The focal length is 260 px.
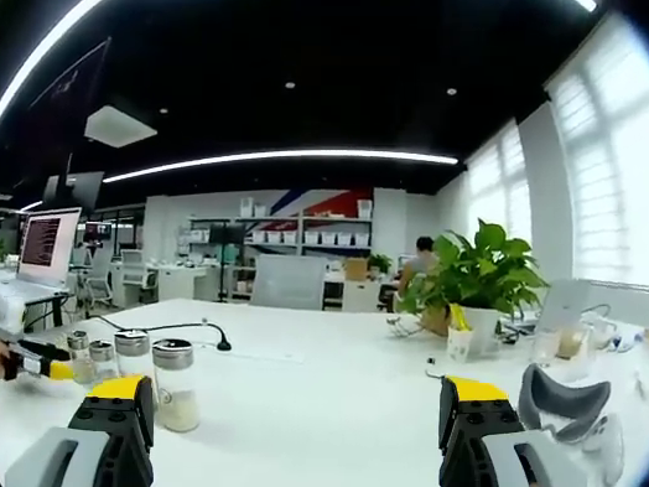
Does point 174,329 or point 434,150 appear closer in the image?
point 174,329

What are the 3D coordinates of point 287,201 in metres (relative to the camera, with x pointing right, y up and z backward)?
(-0.778, 0.916, -5.565)

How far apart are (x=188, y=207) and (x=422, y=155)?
4.992 m

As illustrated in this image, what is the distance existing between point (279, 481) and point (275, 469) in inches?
0.86

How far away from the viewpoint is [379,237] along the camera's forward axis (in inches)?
209.90

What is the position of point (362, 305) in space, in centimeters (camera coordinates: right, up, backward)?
(44.6, -71.3, -296.0)

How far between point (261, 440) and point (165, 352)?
0.553ft

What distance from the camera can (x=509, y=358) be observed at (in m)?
0.521

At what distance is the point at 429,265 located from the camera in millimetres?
2448

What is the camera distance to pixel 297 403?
36.8cm

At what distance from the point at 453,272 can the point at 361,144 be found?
3621mm

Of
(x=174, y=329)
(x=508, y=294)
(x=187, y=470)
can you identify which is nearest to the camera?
(x=187, y=470)

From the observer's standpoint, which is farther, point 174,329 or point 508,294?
point 174,329

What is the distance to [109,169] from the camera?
3.736 meters

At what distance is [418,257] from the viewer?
8.433 feet

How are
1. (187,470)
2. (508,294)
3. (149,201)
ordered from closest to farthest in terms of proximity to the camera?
(187,470) < (508,294) < (149,201)

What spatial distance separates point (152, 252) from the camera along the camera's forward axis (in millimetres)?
4979

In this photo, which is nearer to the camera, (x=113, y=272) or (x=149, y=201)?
(x=113, y=272)

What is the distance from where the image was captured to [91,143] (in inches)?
104.12

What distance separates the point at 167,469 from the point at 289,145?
13.782 feet

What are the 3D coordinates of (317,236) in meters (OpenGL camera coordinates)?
(-0.139, 0.154, -5.378)

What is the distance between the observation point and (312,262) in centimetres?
160.4

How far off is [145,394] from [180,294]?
12.579 feet
